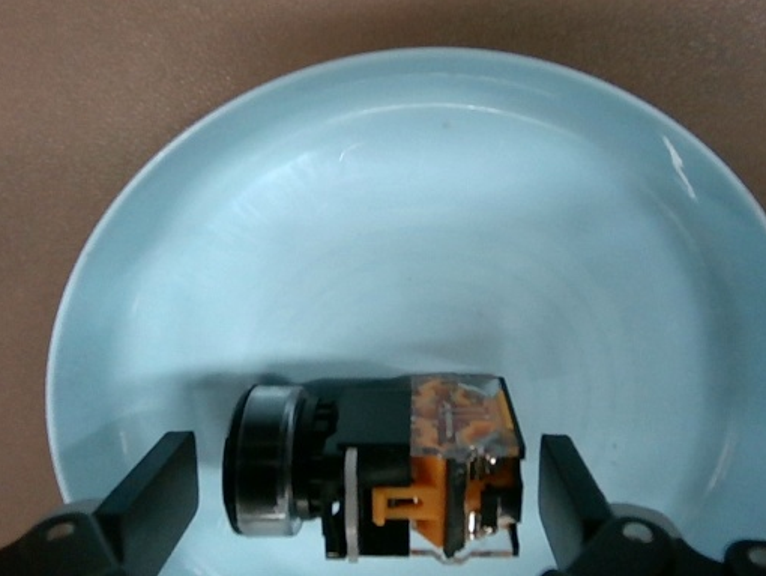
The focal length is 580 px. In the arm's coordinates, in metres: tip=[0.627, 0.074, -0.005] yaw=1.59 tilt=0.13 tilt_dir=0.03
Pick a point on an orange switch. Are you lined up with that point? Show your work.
Orange switch: at (400, 472)
Where the gripper would land: (367, 465)
Error right in the picture ≈ 0.010 m
Error up in the picture ≈ 0.022 m
Picture right, in the arm's axes = (cos(yaw), sin(yaw)) = (cos(1.59), sin(1.59)) = (-0.019, 1.000)
Picture up, in the arm's axes = (-sin(yaw), cos(yaw)) = (-1.000, -0.019)
Move = error right × picture right + error up × picture up = 0.010 × (-0.019, 1.000) + 0.022 × (-1.000, -0.019) = (-0.022, 0.010) m
Goal = tip + move = (0.627, 0.074) + (-0.022, 0.010) = (0.605, 0.084) m
Distance to move = √((-0.022)² + 0.010²) = 0.024 m
Lined up (within 0.02 m)? 0.024 ≥ 0.02, so no
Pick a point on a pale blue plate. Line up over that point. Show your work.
Pale blue plate: at (430, 179)
Where the gripper would land: (367, 465)
Error right in the picture ≈ 0.018 m
Error up in the picture ≈ 0.082 m
Picture right, in the arm's axes = (cos(yaw), sin(yaw)) = (cos(1.59), sin(1.59)) = (-0.019, 1.000)
Picture up, in the arm's axes = (-sin(yaw), cos(yaw)) = (-1.000, -0.019)
Move = error right × picture right + error up × picture up = 0.018 × (-0.019, 1.000) + 0.082 × (-1.000, -0.019) = (-0.082, 0.016) m
Goal = tip + move = (0.627, 0.074) + (-0.082, 0.016) = (0.545, 0.090) m
Distance to move = √((-0.082)² + 0.016²) = 0.084 m
Lined up already (within 0.02 m)? 0.084 ≥ 0.02, so no
